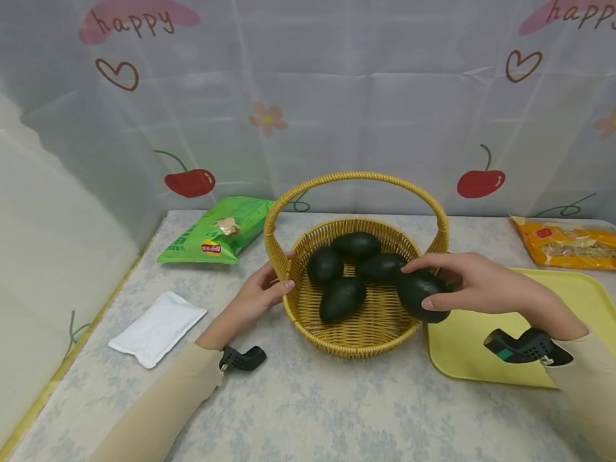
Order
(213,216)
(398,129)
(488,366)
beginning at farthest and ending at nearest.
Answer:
(213,216), (398,129), (488,366)

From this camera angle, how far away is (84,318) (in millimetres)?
545

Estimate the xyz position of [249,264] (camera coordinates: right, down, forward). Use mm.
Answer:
(-113, 73, 614)

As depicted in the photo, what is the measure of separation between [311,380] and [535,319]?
30.4 cm

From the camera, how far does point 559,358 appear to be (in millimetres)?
291

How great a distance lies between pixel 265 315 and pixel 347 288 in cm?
15.4

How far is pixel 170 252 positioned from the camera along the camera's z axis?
59.6cm

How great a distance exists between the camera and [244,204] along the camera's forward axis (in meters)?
0.637

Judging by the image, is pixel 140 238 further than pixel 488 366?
Yes

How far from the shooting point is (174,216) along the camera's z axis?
72.7 centimetres

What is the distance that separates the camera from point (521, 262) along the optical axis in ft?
1.776

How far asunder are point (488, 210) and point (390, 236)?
0.897 ft

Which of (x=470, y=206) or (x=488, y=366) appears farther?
(x=470, y=206)

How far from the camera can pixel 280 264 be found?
46.6 cm

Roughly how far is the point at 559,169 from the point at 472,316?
0.388 meters

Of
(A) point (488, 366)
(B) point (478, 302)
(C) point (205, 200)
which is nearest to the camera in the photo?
(B) point (478, 302)

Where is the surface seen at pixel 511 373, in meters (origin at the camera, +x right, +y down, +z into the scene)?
(0.285, 0.222, 0.403)

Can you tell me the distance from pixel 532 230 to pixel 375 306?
0.363 metres

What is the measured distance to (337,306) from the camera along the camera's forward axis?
0.469m

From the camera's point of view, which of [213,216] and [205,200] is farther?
[205,200]

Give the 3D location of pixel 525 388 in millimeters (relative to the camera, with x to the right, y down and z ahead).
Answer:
(297, 239, 390)

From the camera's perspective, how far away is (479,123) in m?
0.501

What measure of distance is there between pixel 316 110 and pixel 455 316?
44.0 cm
